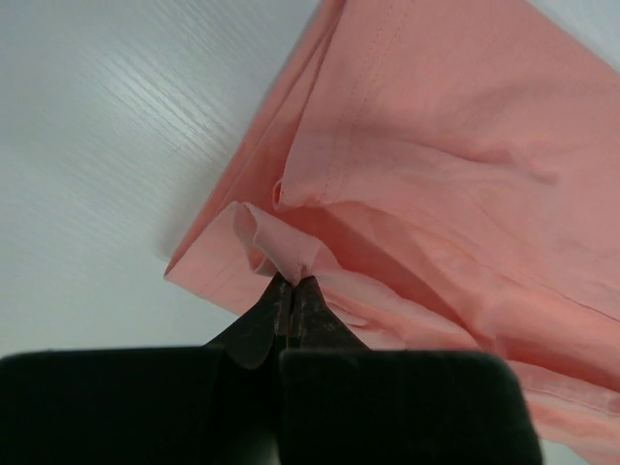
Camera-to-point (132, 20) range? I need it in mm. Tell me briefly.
148 millimetres or so.
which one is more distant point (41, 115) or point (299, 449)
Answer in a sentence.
It would be point (41, 115).
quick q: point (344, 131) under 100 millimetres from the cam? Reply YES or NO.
NO
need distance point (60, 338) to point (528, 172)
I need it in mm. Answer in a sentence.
I get 285 millimetres.
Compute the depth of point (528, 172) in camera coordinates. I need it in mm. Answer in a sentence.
That's 185 millimetres.
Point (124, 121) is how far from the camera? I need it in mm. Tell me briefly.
Roughly 168 millimetres from the viewpoint.
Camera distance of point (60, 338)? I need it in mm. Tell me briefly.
Roughly 235 millimetres.
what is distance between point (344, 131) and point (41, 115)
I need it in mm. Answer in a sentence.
I get 134 millimetres.
